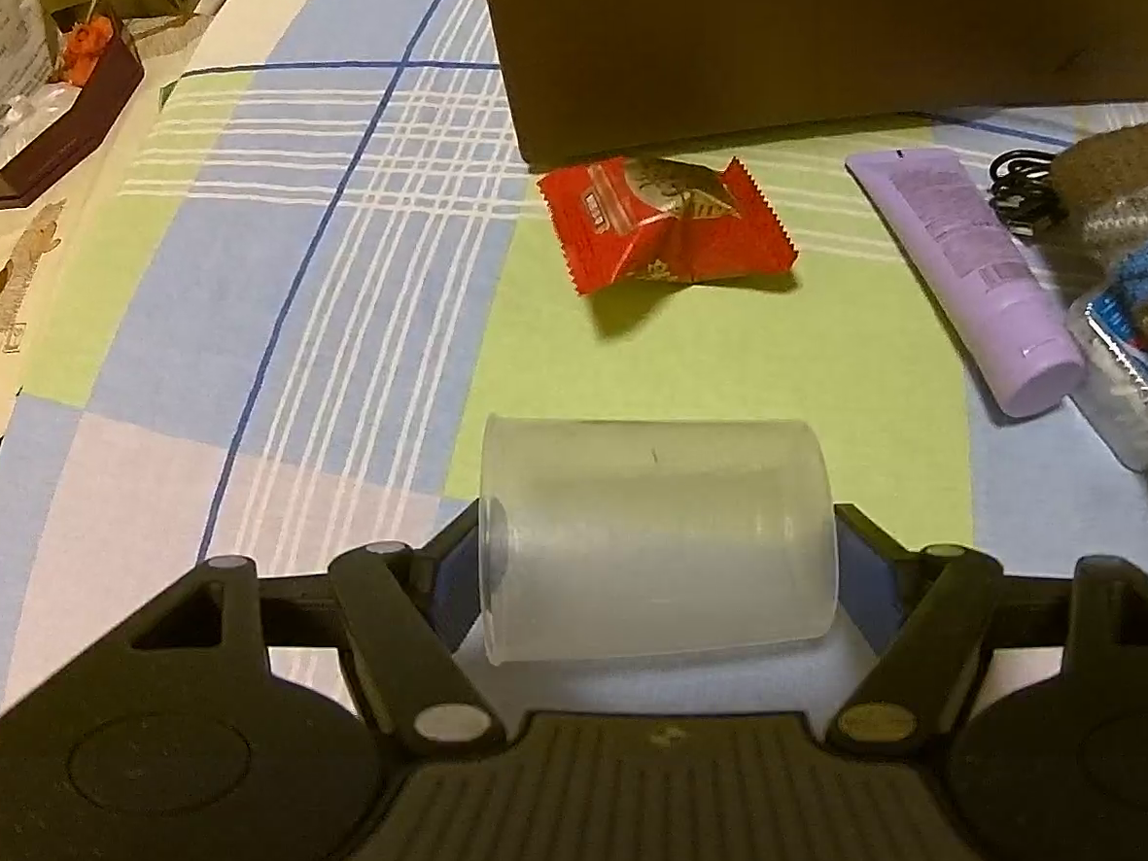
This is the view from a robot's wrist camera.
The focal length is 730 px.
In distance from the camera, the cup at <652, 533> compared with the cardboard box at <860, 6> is closer.
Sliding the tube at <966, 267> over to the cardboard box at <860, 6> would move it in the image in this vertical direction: up.
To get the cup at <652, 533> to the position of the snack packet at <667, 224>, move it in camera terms 0.1 inches right, 2.6 inches up and 3.0 inches forward.
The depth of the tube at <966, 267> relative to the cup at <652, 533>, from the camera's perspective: farther.
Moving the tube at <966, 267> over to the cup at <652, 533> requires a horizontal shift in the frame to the left.
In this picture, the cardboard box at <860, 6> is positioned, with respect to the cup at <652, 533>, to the right.
